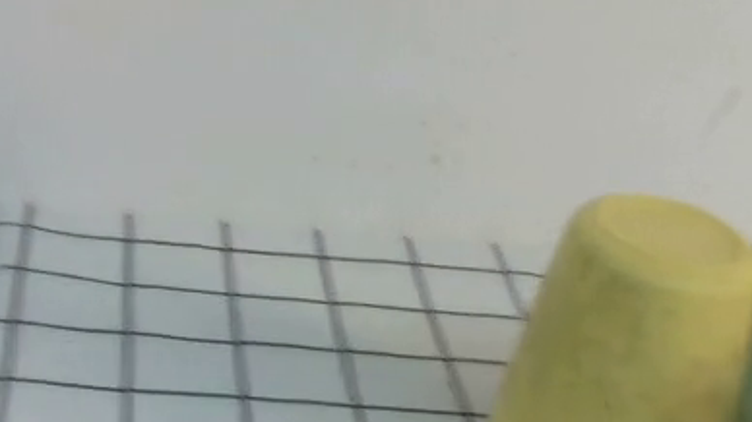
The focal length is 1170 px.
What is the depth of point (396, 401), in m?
0.517
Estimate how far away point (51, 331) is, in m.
0.518
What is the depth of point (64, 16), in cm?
55.0
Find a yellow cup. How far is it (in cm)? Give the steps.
Pixel: (625, 374)
Opposite edges: (528, 326), (740, 389)
Size in the image = √((740 − 528)² + (389 − 326)²) = 221 px
Actual size ≈ 6.8 cm
Depth = focal length × actual size ÷ size in the image = 1170 × 6.8 ÷ 221 = 36.0 cm
